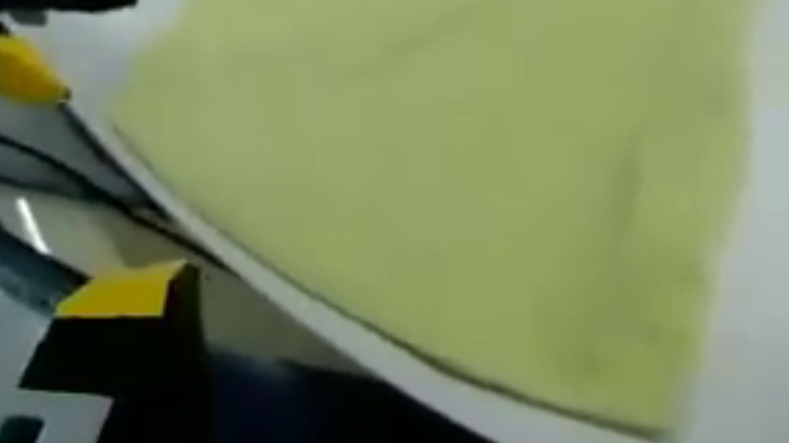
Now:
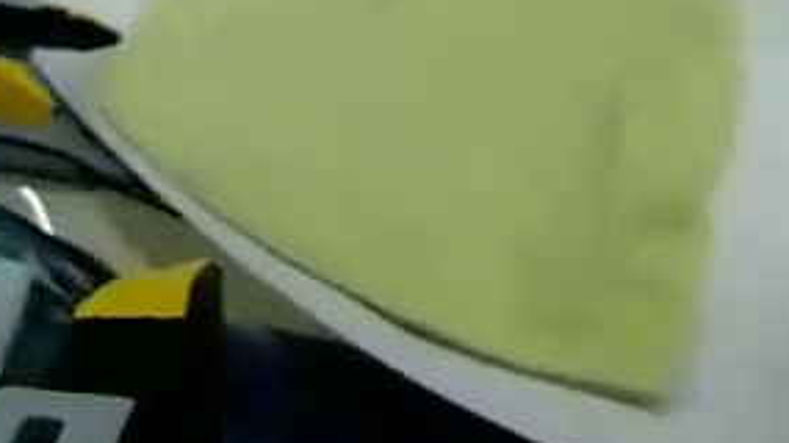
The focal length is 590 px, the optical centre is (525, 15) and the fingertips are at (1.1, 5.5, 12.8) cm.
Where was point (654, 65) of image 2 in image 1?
[670, 126]
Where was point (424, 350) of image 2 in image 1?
[447, 384]
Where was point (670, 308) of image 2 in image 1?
[679, 349]
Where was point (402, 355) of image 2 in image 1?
[426, 388]
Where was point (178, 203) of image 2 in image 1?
[197, 231]
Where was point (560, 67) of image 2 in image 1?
[580, 124]
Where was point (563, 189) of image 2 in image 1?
[581, 238]
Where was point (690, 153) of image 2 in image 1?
[702, 208]
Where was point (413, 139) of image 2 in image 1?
[437, 186]
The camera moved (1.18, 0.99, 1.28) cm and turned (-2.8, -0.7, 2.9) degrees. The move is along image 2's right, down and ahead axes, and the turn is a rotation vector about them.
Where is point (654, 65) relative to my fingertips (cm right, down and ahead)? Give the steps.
Match in image 1: (670, 126)
Lens distortion: too large to triangulate
Estimated depth ≈ 16.0 cm
Right of the camera = (x − centre x) × depth ÷ focal length = (654 − 525) × 16.0 ÷ 590 = 3.5 cm
Down from the camera = (y − centre y) × depth ÷ focal length = (65 − 15) × 16.0 ÷ 590 = 1.4 cm
From the fingertips = (right, down, depth) − fingertips = (3.5, 1.4, 16.0) − (1.1, 5.5, 12.8) = (2.4, -4.1, 3.2) cm
Is that point where the fingertips would close? no
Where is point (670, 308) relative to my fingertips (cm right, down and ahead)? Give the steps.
Match in image 1: (679, 349)
Lens distortion: too large to triangulate
Estimated depth ≈ 12.1 cm
Right of the camera ≈ 3.3 cm
Down from the camera ≈ 6.8 cm
From the fingertips = (right, down, depth) − fingertips = (3.3, 6.8, 12.1) − (1.1, 5.5, 12.8) = (2.2, 1.3, -0.7) cm
Is that point where the fingertips would close? maybe
